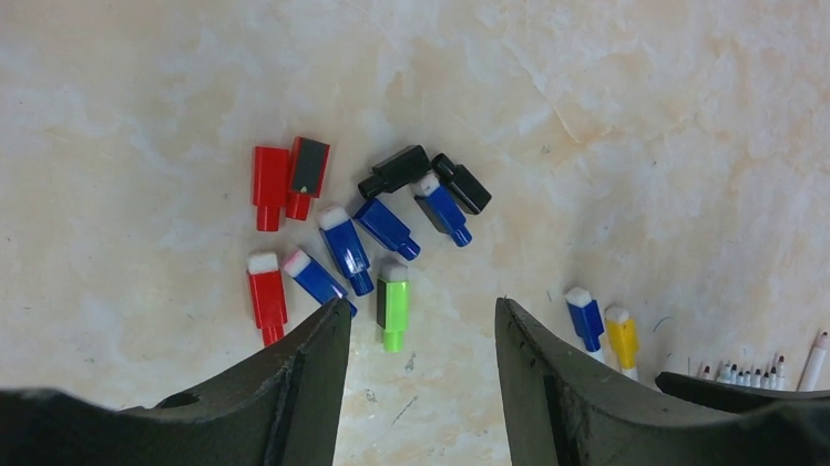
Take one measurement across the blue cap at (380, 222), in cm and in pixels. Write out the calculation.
True size ≈ 3.4 cm
Edges: (362, 205), (415, 255)
Size in the image = √((415 - 362)² + (255 - 205)²) = 73 px
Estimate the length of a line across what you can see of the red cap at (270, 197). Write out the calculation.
True size ≈ 3.3 cm
Edges: (270, 147), (270, 230)
Size in the image = 230 - 147 = 83 px
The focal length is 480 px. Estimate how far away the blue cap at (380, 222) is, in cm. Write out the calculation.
Depth = focal length × true size / size in the image = 480 × 3.4 / 73 = 22.4 cm
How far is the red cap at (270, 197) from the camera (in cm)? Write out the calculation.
Depth = focal length × true size / size in the image = 480 × 3.3 / 83 = 19.1 cm
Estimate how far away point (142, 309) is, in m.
0.186
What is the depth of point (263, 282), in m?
0.196
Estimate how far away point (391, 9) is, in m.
0.212
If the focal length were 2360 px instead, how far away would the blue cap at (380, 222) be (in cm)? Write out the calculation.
Depth = focal length × true size / size in the image = 2360 × 3.4 / 73 = 109.9 cm
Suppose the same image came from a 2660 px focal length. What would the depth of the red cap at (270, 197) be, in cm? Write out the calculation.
Depth = focal length × true size / size in the image = 2660 × 3.3 / 83 = 105.8 cm
